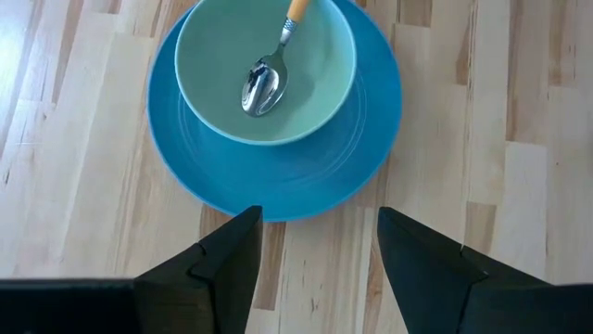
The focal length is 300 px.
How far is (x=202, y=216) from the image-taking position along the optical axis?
12.14 inches

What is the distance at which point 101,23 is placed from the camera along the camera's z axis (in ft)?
1.116

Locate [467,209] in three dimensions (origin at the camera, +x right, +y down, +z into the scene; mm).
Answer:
(175, 41, 309)

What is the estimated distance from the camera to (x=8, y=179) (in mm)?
315

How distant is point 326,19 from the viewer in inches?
10.27

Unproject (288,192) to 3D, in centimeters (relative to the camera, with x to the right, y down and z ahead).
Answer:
(-1.0, 2.2, 29.8)

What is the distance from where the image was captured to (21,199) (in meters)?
0.312

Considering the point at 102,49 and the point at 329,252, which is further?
the point at 102,49

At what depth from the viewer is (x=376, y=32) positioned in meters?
0.305

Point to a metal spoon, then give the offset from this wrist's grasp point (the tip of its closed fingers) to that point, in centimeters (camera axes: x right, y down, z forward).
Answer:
(262, 85), offset (-4.4, -9.7, 16.9)

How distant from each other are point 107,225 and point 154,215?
0.162ft

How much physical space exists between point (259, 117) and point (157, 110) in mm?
101

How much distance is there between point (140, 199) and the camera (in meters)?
0.312

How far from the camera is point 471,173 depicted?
31.4 centimetres

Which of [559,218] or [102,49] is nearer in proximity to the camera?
[559,218]

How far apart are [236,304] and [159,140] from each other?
25.2 cm

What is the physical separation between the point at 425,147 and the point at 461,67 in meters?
0.101
